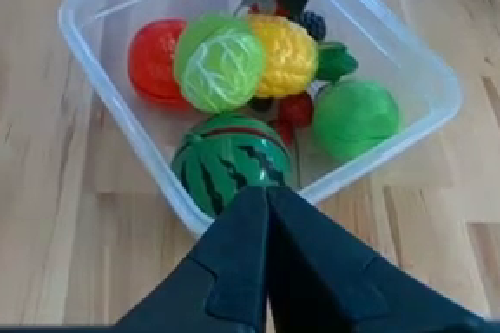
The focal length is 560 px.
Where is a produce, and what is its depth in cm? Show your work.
Location: (355, 122)
Opposite edges: (314, 138), (390, 92)
Apparent size = sqrt((390 - 314)^2 + (138 - 92)^2) = 89 px
Real size: about 5.2 cm
Depth = focal length * real size / apparent size = 560 * 5.2 / 89 = 32.7 cm
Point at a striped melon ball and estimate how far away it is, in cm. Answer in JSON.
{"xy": [231, 156], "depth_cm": 27.5}
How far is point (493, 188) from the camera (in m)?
0.363
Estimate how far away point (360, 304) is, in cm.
6.2
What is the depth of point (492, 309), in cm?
31.5
